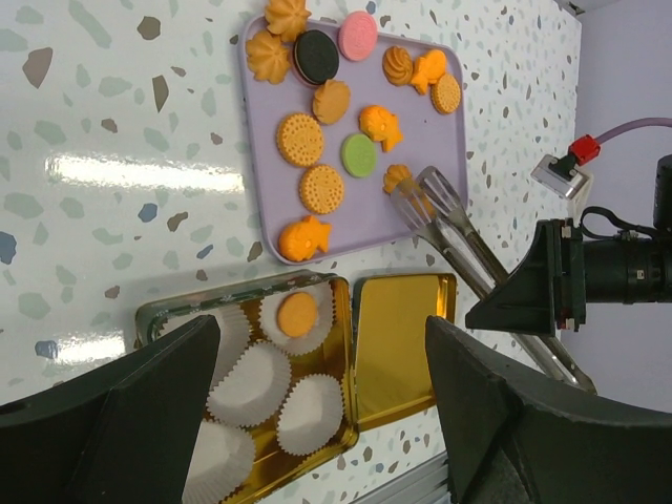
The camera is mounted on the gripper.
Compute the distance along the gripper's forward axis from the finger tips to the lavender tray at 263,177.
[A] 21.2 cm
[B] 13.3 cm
A
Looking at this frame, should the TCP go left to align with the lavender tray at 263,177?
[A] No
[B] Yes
B
